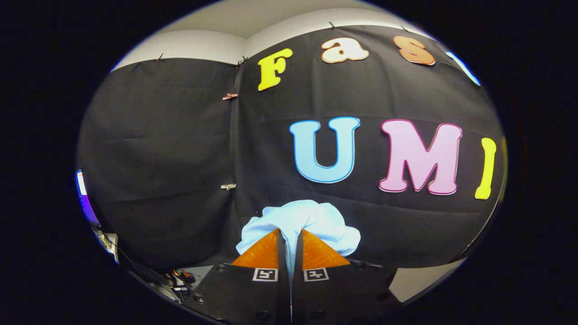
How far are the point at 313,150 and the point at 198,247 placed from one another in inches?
40.26

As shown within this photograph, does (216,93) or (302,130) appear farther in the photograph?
(216,93)

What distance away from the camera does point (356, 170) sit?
549mm

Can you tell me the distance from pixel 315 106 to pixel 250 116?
1.468 feet

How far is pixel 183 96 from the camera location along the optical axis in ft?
2.02

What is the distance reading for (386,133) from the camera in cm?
45.2

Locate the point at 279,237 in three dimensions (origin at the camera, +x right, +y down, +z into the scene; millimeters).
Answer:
(-12, 70, 117)

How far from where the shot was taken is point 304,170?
2.268ft

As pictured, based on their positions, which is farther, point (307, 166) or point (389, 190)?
point (307, 166)

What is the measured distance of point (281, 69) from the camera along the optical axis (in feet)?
2.18

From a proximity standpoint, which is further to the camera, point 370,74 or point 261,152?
point 261,152

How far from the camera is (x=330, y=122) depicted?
0.58 m

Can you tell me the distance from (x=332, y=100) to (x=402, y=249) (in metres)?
0.83

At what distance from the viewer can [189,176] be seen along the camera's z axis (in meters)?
0.72

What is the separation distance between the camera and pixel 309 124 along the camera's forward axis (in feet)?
2.08

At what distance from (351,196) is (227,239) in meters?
0.92

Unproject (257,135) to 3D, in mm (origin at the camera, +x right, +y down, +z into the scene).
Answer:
(-209, -226, 839)

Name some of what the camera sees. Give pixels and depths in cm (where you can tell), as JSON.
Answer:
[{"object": "pale counter", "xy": [413, 280]}, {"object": "small square black-and-white marker tag", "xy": [265, 274], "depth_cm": 6.1}, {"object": "black fabric wall", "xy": [171, 149], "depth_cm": 62.2}, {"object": "white room wall", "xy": [216, 43]}]
